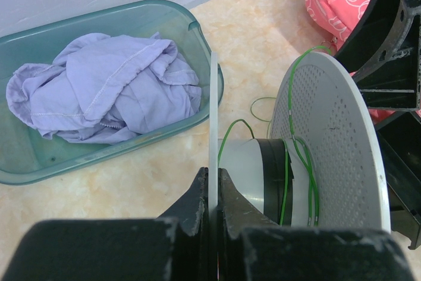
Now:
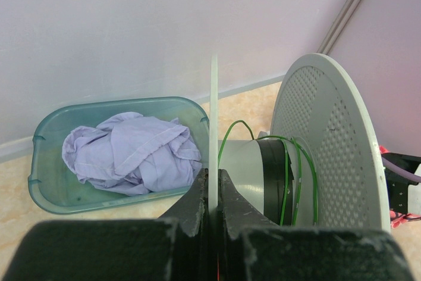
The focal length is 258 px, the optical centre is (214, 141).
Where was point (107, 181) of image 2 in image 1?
[81, 131]
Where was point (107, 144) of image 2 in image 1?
[65, 82]
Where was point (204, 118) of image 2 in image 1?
[193, 22]
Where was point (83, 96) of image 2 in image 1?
[17, 21]
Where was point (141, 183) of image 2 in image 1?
[124, 126]
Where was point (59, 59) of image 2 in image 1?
out of view
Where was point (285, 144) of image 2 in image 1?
moved
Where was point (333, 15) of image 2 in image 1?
out of view
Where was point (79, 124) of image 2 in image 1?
[24, 61]
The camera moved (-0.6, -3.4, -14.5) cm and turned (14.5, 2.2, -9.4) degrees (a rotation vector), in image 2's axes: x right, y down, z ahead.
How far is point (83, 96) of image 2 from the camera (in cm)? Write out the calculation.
In image 1: (17, 21)
Lens distortion: small
Corrected for the turn = (17, 21) rotated by (-14.5, -2.2, 9.4) degrees = (36, 63)
Parallax in x = 36 - 83 = -47 px
Pixels from centre = 36 - 214 = -178 px
Depth = (focal length · move right - pixels from centre · move ahead) / parallax = (258 · (-0.6) - (-178) · (-14.5)) / (-47) = (-154.8 - 2581) / (-47) = -2735.8 / (-47) = 58.2 cm
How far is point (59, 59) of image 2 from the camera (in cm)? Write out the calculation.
In image 1: out of view, so can't triangulate
Depth ≈ 48.4 cm
